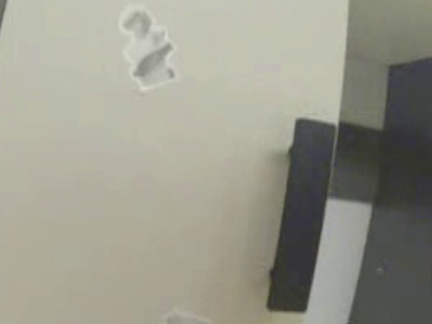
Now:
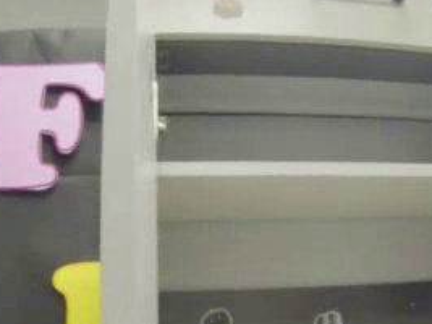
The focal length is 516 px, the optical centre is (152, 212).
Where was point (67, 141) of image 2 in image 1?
out of view
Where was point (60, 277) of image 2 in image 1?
out of view
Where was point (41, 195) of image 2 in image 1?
out of view
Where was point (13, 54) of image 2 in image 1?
out of view
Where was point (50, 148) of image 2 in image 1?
out of view
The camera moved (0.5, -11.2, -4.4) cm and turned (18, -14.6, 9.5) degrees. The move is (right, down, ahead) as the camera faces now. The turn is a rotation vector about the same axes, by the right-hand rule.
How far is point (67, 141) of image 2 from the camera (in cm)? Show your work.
Match in image 1: out of view, so can't triangulate
Depth by eye ≈ 102.7 cm
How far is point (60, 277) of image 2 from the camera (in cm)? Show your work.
Match in image 1: out of view, so can't triangulate
Depth by eye ≈ 93.7 cm
